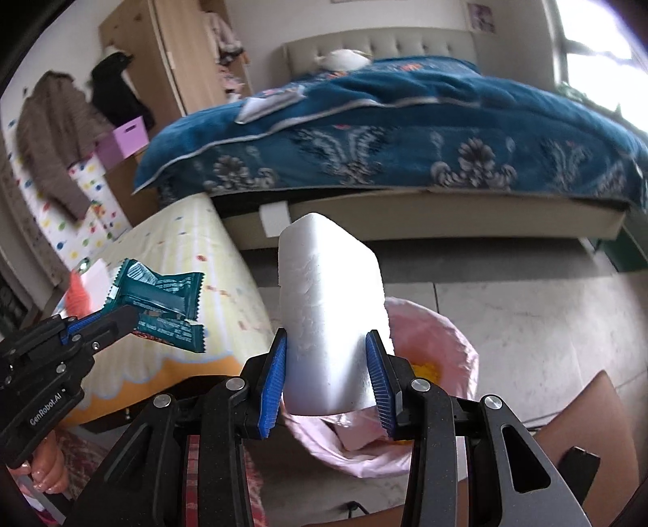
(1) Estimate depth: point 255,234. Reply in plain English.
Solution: I'd say 27.7 inches.
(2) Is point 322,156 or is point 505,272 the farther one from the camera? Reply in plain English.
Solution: Point 505,272, it's more distant.
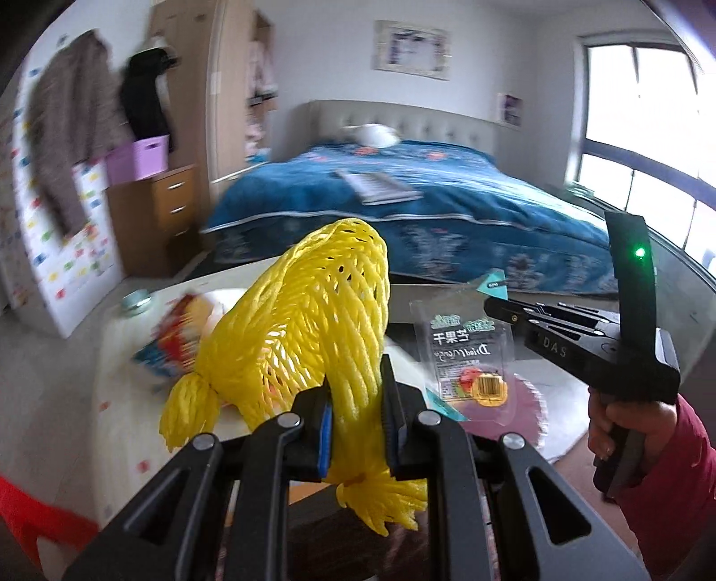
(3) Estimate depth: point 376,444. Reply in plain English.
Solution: I'd say 3.5 inches.
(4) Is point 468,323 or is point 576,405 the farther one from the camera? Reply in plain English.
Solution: Point 576,405, it's more distant.
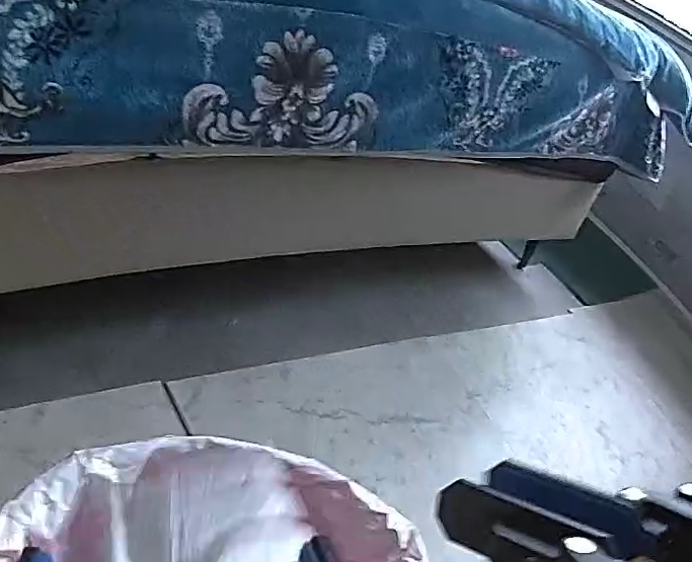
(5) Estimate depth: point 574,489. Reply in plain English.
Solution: I'd say 6.3 inches.
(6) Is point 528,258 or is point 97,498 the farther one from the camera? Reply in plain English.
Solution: Point 528,258, it's more distant.
